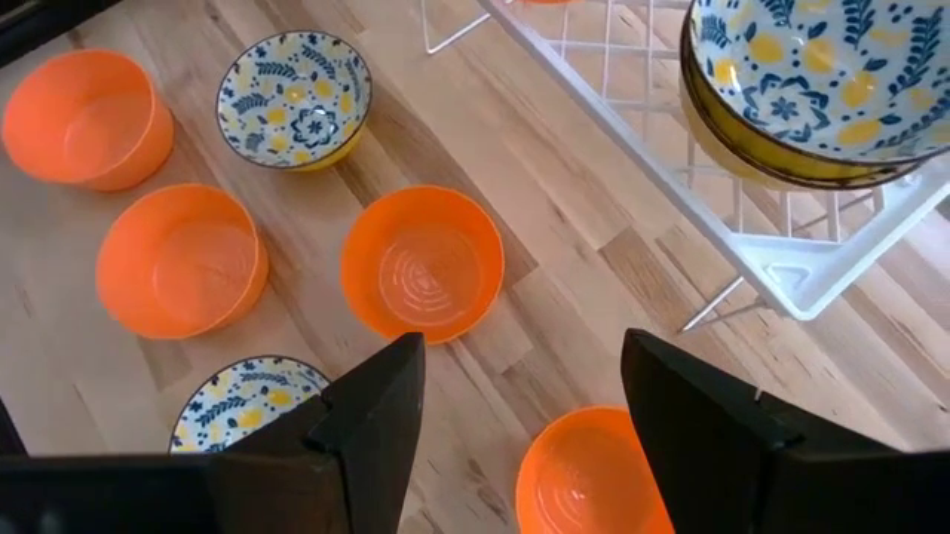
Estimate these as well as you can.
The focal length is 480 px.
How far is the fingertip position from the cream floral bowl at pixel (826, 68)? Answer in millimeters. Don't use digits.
Two hundred thirty-five millimetres

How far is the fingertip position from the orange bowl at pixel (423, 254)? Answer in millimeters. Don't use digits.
Two hundred ninety-seven millimetres

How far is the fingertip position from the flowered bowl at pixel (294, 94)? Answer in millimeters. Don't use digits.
Three hundred ninety-nine millimetres

